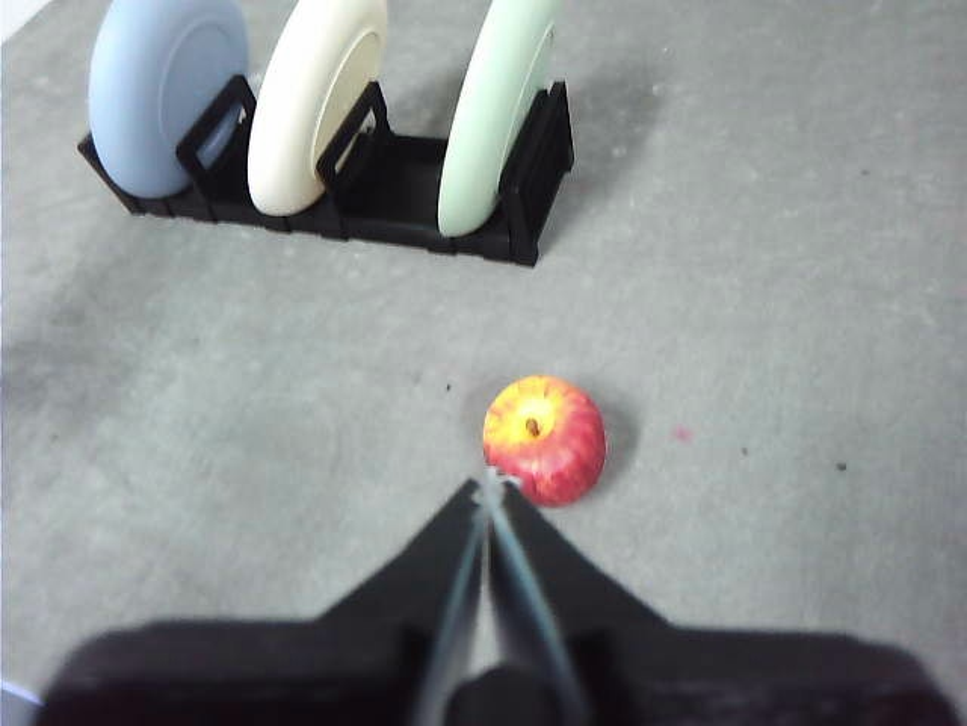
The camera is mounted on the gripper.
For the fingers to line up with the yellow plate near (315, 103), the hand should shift 0.117 m to the left.
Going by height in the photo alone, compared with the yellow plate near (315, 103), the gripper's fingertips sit lower.
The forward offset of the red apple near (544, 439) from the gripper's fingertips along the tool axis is 0.216 m.
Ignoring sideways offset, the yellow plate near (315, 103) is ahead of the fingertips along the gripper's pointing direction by 0.364 m.
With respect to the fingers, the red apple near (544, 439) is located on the right.
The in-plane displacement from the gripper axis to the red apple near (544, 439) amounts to 0.027 m to the right and 0.102 m down.
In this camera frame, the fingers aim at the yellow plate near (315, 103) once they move up.
